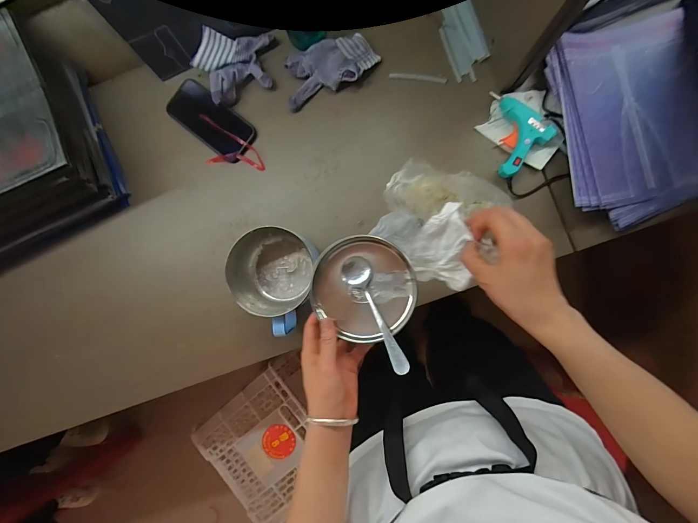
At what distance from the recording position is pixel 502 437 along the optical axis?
335 millimetres

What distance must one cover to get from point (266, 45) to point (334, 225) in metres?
0.349

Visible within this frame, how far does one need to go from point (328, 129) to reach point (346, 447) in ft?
1.652

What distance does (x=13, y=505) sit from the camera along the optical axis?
1149mm

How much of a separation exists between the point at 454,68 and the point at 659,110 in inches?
13.33

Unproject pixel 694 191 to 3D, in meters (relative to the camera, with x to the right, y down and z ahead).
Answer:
(0.567, -0.115, 0.501)

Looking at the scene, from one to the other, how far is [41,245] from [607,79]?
3.600 ft

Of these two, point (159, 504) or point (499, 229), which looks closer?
point (499, 229)

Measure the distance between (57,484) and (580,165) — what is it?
2.053 metres

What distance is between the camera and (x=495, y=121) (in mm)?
530

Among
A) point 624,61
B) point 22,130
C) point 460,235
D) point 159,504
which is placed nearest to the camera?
point 460,235

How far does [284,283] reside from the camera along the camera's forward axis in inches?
20.83

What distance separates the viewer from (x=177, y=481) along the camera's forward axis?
68.03 inches

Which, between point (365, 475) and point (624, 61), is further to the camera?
point (624, 61)

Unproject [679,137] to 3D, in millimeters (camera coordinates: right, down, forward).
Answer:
(539, -203, 497)

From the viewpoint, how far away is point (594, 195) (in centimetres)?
47.8

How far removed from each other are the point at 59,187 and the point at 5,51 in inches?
8.28

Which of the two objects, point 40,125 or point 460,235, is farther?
point 40,125

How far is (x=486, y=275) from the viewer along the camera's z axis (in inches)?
12.37

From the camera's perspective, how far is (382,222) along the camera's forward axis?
535mm

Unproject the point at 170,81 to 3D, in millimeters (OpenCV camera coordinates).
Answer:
(-338, -341, 576)

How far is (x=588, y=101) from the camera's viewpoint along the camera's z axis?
49.0 centimetres

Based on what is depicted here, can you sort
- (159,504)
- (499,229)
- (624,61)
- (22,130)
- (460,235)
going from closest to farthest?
(499,229) → (460,235) → (22,130) → (624,61) → (159,504)
